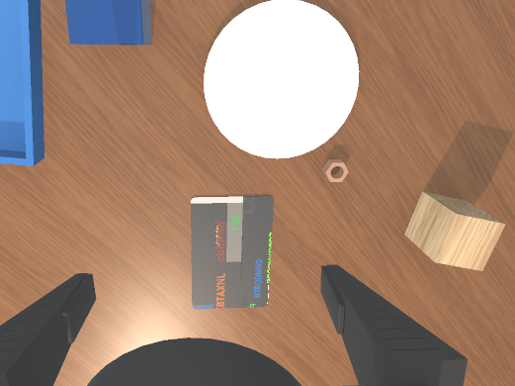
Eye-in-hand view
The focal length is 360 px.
Q1. does the cube at column 454, row 231 fall within 0.085 m of gripper tips
Return a boolean.
A1. false

Q2. How far is the coaster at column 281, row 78 beyond where the jaws currently end, along the gripper axis? I need it in metres. Tell me briefly.
A2. 0.090 m in the pointing direction.

Q3. How far is it, along the gripper's heading, from the fingertips to the cube at column 107, row 4? I need it in metres. Tell me briefly.
A3. 0.052 m ahead.

